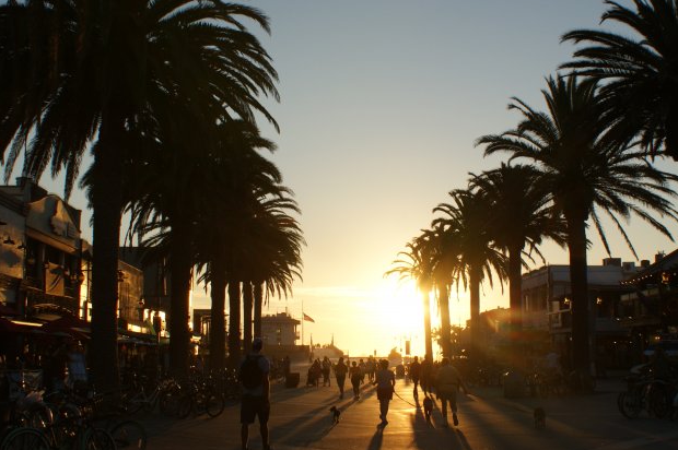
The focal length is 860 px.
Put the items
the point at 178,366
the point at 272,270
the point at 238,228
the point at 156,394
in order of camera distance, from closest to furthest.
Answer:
the point at 156,394 < the point at 178,366 < the point at 238,228 < the point at 272,270

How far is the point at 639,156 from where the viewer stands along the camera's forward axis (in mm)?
29529

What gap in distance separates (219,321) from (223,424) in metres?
15.5

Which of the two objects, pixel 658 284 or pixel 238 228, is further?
pixel 658 284

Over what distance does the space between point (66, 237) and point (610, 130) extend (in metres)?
26.9

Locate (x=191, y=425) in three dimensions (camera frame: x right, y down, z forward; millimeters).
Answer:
(-3504, 4798, 20822)

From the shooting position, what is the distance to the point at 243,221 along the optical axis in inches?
1324

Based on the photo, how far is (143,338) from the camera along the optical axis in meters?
45.3

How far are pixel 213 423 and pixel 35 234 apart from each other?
62.1 ft

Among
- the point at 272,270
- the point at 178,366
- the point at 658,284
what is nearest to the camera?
the point at 178,366

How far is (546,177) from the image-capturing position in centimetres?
3247

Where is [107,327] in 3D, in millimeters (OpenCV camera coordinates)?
(-5108, 2267, 19408)

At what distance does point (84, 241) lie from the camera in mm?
44519

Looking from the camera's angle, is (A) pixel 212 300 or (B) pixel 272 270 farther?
(B) pixel 272 270

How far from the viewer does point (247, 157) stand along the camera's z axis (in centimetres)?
3046

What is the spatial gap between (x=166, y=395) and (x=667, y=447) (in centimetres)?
1367

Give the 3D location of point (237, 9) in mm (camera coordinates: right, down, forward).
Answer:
(-2320, -4974, 20108)

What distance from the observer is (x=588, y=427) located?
18601 mm

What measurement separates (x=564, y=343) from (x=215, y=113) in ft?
182

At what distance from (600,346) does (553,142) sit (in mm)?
42073

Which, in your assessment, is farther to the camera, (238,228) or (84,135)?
(238,228)

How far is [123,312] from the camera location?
172 feet

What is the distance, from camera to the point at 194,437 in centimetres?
1764
